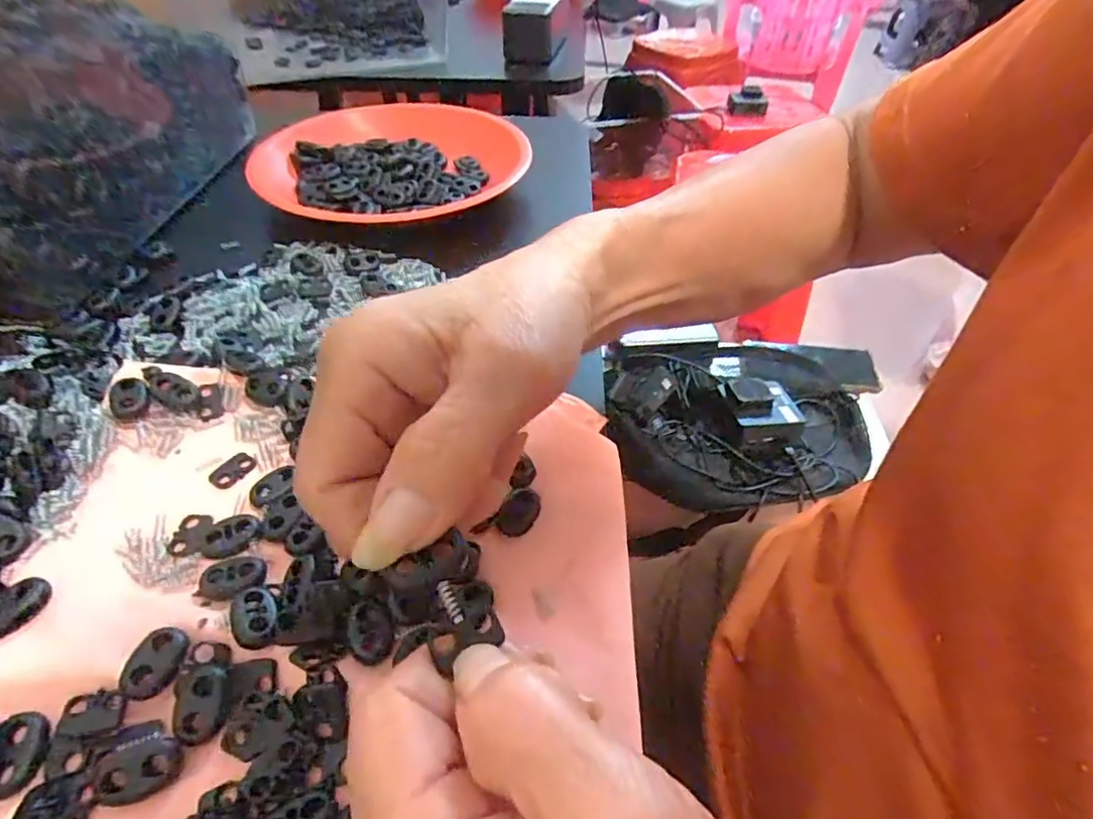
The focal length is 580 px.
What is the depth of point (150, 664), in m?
0.18
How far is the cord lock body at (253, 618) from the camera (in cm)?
19.4
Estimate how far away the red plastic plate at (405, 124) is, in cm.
42.9
